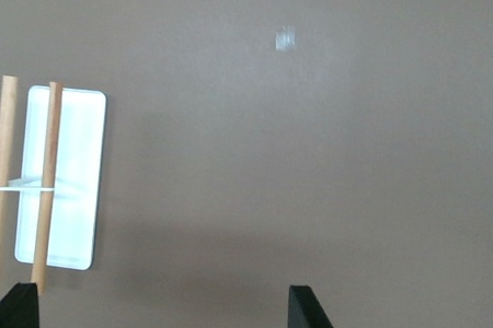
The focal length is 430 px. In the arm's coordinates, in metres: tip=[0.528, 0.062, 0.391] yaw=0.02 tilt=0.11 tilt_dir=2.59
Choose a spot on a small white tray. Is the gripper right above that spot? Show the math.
Small white tray: at (75, 205)
Spot straight below the gripper: (212, 171)
Offset right in the picture: about -0.182 m
Offset up in the picture: about -0.042 m
Picture right, in the arm's axes = (cos(yaw), sin(yaw)) = (cos(0.02), sin(0.02)) = (1.000, 0.020)
Picture up, in the arm's axes = (-sin(yaw), cos(yaw)) = (-0.020, 1.000)
Move = offset right * picture right + offset up * picture up = -0.182 * (1.000, 0.020) + (-0.042) * (-0.020, 1.000) = (-0.181, -0.046) m
Goal = tip + move = (0.528, 0.062) + (-0.181, -0.046) = (0.347, 0.016) m
Length of the move = sqrt((-0.181)^2 + (-0.046)^2) = 0.187 m
Lined up (within 0.02 m)? 0.187 >= 0.02, so no
